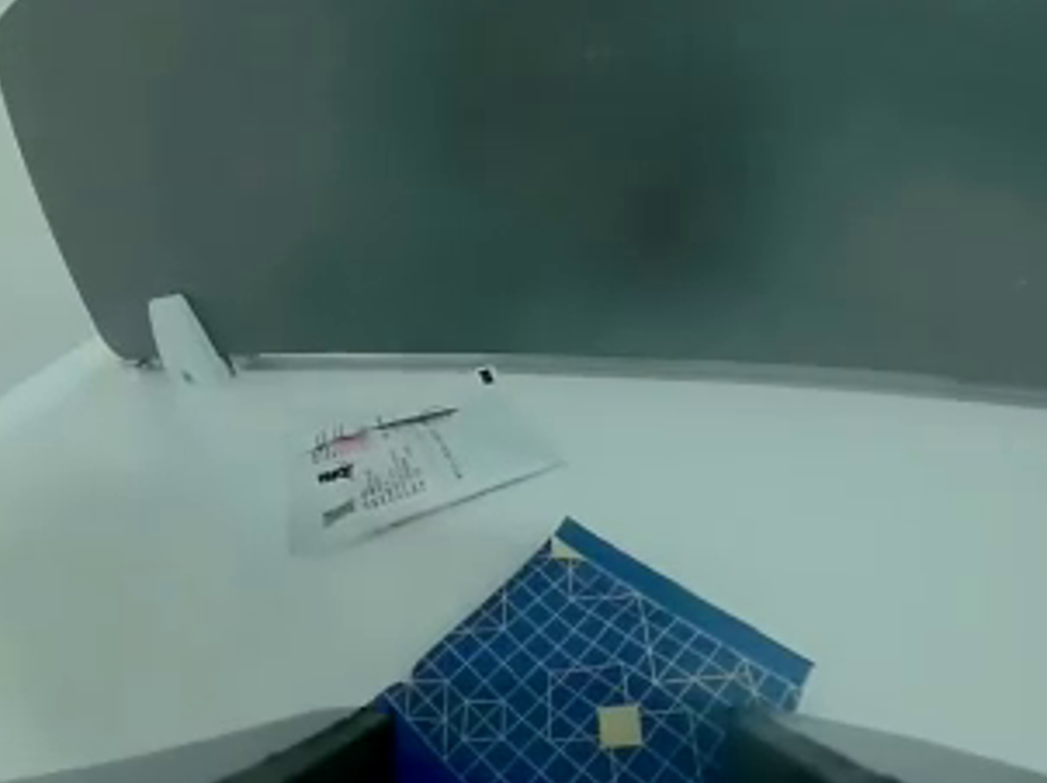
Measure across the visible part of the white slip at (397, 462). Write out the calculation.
Actual size: about 9.4 cm
Edge pixels: (290, 503), (524, 416)
Apparent size = sqrt((524 - 290)^2 + (503 - 416)^2) = 250 px
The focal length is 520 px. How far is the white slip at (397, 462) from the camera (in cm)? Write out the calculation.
Distance from the camera = focal length * actual size / apparent size = 520 * 9.4 / 250 = 19.6 cm
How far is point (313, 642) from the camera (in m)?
0.13
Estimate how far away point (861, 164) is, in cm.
14.3
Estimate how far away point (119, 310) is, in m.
0.27
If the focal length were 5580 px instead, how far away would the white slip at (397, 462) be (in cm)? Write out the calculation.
Distance from the camera = focal length * actual size / apparent size = 5580 * 9.4 / 250 = 209.8 cm
